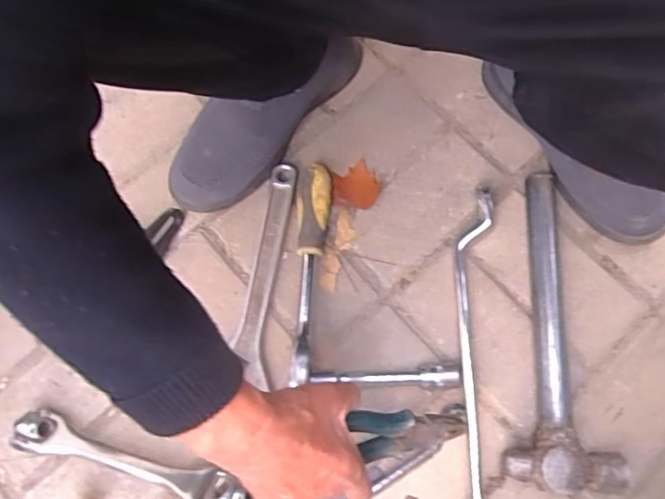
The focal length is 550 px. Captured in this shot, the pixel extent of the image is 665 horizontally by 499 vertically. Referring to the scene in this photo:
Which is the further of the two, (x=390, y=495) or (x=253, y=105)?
(x=253, y=105)

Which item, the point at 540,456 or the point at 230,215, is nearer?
the point at 540,456

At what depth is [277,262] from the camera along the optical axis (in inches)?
23.60

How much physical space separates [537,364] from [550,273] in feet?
0.307

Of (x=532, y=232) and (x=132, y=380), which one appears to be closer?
(x=132, y=380)

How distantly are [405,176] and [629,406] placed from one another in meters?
0.335

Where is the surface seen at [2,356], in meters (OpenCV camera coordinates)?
(-0.334, 0.108, 0.592)

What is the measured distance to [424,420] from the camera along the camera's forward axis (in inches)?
19.07

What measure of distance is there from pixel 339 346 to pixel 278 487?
0.194m

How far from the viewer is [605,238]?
583mm

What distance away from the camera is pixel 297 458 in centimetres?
39.2

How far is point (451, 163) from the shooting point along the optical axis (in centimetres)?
62.5

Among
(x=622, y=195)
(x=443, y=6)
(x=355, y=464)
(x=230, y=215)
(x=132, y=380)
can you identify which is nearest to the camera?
(x=132, y=380)

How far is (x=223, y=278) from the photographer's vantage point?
604mm

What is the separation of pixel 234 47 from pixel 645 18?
266 mm

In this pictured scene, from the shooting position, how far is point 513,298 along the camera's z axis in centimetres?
57.4

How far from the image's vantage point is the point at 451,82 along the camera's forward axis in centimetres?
65.5

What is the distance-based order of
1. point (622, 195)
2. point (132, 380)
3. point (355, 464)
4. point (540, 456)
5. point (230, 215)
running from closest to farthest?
point (132, 380) < point (355, 464) < point (540, 456) < point (622, 195) < point (230, 215)

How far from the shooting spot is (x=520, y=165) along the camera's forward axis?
2.042ft

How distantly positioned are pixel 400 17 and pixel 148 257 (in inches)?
9.47

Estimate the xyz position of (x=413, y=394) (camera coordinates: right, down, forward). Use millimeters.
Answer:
(83, 147, 558)

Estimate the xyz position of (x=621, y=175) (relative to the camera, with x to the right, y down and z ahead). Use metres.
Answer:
(0.232, -0.060, 0.427)

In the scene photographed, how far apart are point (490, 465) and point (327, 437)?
0.216m
